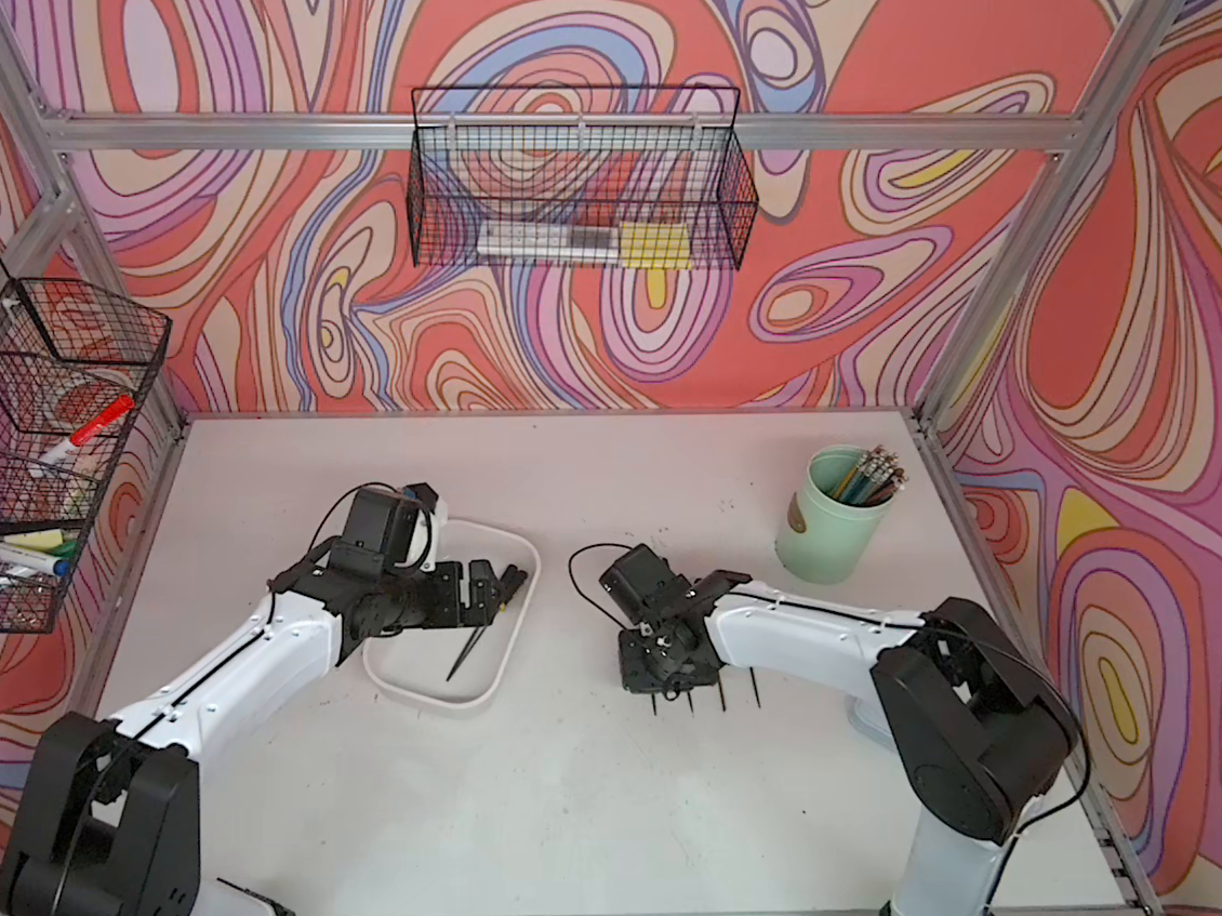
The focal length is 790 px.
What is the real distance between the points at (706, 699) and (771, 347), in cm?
54.1
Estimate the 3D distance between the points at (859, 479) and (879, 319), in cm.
33.5
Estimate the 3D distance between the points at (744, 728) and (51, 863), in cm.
71.9
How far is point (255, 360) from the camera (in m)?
1.195
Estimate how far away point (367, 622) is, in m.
0.645
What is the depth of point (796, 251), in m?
1.059
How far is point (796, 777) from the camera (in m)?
0.880
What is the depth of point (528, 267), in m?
1.086
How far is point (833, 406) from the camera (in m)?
1.267
